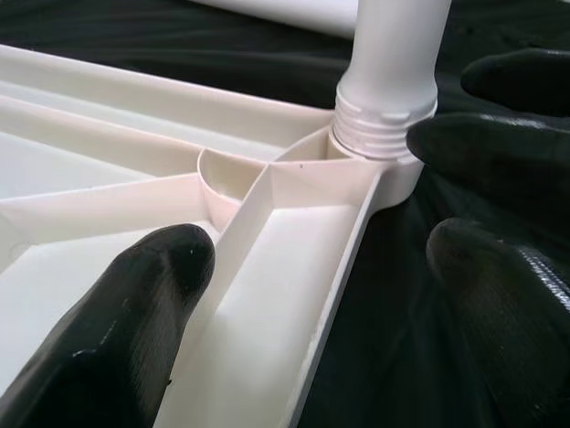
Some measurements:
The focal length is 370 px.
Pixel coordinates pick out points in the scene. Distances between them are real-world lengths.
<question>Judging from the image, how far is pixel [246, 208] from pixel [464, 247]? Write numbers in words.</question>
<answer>eleven centimetres</answer>
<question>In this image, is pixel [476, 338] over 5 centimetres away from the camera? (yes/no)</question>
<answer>yes</answer>
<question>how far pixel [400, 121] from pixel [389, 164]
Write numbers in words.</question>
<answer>two centimetres</answer>
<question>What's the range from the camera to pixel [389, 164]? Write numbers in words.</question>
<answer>nineteen centimetres</answer>
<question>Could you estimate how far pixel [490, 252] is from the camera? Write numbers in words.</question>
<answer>eight centimetres</answer>
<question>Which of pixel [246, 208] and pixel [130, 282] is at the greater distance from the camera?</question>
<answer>pixel [246, 208]</answer>
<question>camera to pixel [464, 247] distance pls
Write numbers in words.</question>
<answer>nine centimetres</answer>
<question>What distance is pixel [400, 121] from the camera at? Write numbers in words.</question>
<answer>eighteen centimetres</answer>
